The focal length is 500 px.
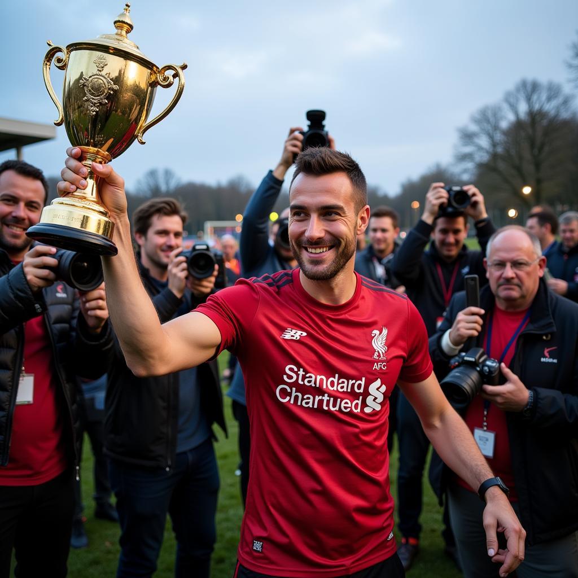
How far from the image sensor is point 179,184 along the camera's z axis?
5794 centimetres

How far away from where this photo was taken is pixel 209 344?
1.75 metres

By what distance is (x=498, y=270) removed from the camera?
2768 millimetres

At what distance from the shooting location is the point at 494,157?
121 ft

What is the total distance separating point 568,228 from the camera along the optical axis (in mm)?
6566

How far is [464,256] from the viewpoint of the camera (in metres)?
4.21

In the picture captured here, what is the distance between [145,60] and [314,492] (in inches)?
61.4

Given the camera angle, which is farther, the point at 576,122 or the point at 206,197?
the point at 206,197

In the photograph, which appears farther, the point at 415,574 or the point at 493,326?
the point at 415,574

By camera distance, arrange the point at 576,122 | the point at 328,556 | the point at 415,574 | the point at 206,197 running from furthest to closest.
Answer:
the point at 206,197 → the point at 576,122 → the point at 415,574 → the point at 328,556

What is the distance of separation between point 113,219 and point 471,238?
49413mm

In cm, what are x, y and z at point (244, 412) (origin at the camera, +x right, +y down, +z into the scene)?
(-32, 88, 358)

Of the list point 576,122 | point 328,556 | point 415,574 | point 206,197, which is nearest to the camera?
point 328,556

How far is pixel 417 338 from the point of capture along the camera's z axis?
2162 mm

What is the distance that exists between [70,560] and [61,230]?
146 inches

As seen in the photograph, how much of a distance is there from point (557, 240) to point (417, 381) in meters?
6.00

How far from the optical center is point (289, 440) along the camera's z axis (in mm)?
1848

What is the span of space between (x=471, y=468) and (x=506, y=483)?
27.8 inches

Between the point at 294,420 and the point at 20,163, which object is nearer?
the point at 294,420

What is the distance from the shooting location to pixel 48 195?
2.88 m

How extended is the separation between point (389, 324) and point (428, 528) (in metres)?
3.19

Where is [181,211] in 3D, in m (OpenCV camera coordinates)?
(-0.77, -0.55, 3.62)

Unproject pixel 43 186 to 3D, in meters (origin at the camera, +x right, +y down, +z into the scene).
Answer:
(-1.36, -0.57, 2.79)
